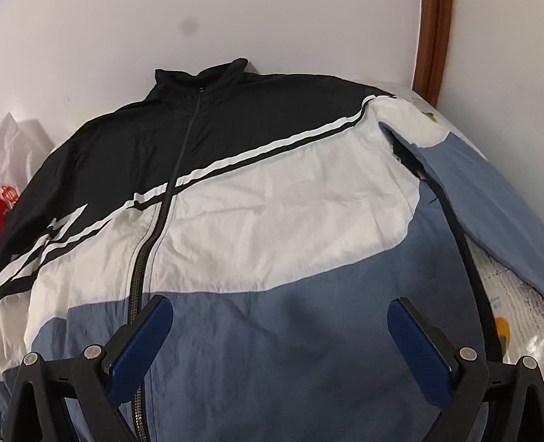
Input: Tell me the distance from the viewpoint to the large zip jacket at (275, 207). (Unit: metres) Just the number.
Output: 0.270
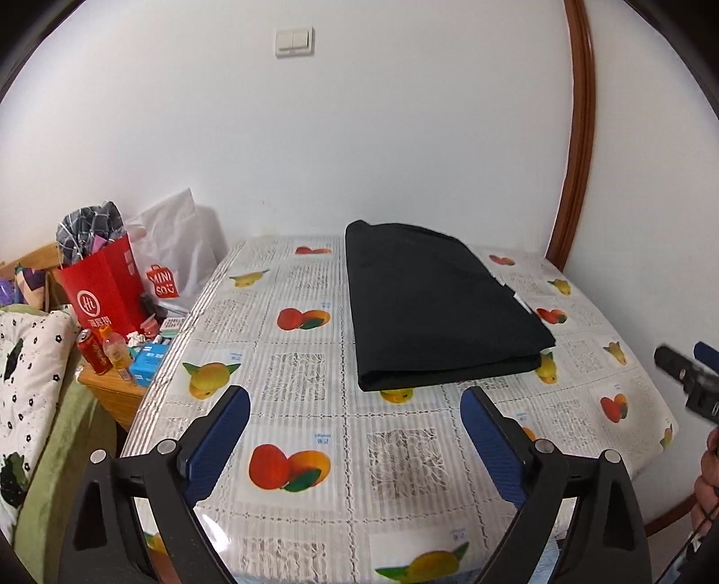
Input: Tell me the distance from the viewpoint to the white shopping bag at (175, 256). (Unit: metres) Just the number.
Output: 0.558
